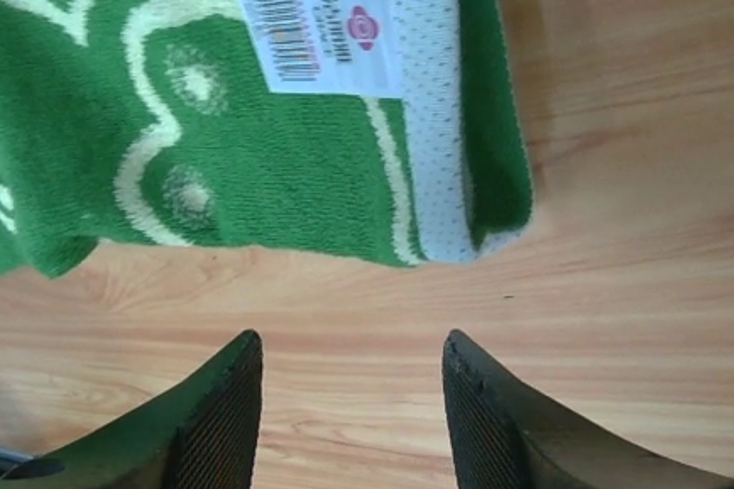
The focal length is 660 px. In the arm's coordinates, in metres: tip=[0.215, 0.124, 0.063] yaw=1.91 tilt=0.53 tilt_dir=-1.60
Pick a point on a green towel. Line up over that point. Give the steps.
Green towel: at (48, 90)
Spot straight below the gripper: (409, 272)
Offset right in the image ≈ -0.131 m
Offset up in the image ≈ 0.021 m
Image right, in the arm's axes = (cos(yaw), sin(yaw)) = (cos(1.91), sin(1.91)) = (-0.333, 0.943)
Image up, in the arm's axes = (-sin(yaw), cos(yaw)) = (-0.943, -0.333)
Move = offset right × image right + offset up × image up = -0.131 × (-0.333, 0.943) + 0.021 × (-0.943, -0.333) = (0.024, -0.131) m
Goal = tip + move = (0.215, 0.124) + (0.024, -0.131) = (0.239, -0.007) m
Length of the move = √(0.024² + (-0.131)²) = 0.133 m
Lined up already (within 0.02 m)? 0.133 ≥ 0.02, so no
